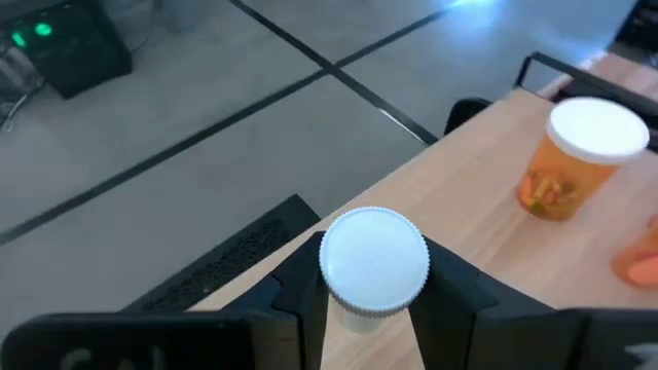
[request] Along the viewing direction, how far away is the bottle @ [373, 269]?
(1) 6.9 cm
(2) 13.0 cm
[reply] 1
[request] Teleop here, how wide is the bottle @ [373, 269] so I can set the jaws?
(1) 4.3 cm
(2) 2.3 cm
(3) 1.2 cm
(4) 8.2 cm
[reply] 2
